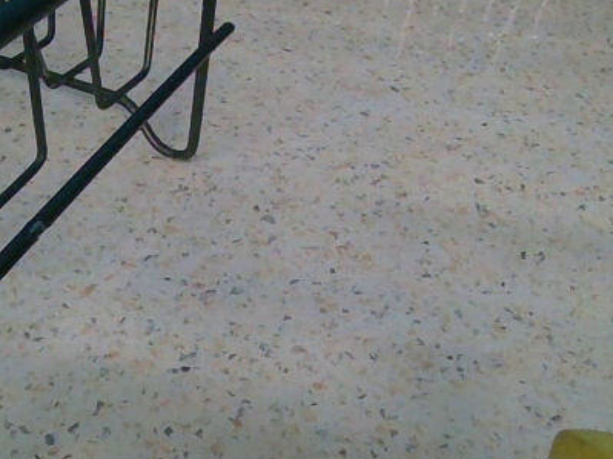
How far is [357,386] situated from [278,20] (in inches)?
8.48

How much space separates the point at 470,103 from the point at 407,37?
0.195 ft

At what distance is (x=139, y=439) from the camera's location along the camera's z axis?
163 millimetres

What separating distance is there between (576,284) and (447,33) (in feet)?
0.553

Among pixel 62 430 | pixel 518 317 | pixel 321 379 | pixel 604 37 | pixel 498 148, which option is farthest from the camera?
pixel 604 37

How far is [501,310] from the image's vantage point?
21.2 centimetres

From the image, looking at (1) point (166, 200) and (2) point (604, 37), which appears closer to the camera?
(1) point (166, 200)

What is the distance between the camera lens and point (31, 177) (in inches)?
8.84

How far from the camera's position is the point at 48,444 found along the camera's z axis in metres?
0.158

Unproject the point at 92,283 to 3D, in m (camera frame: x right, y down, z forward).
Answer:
(-0.072, 0.018, 0.196)

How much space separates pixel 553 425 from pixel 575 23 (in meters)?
0.258

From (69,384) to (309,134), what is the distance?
0.477 ft

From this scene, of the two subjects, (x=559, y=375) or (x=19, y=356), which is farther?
(x=559, y=375)

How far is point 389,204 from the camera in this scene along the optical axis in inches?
9.46

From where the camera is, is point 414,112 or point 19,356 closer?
point 19,356

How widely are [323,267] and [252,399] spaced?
57 mm

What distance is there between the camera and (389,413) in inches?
7.09

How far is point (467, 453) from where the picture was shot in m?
0.175

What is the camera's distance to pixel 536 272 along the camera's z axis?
0.226 meters

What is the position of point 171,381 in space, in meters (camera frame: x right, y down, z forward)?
(-0.041, 0.046, 0.177)

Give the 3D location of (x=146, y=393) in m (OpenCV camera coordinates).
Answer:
(-0.047, 0.049, 0.173)

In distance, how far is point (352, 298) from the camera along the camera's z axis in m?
0.207

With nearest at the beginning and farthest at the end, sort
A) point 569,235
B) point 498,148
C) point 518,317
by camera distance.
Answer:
1. point 518,317
2. point 569,235
3. point 498,148
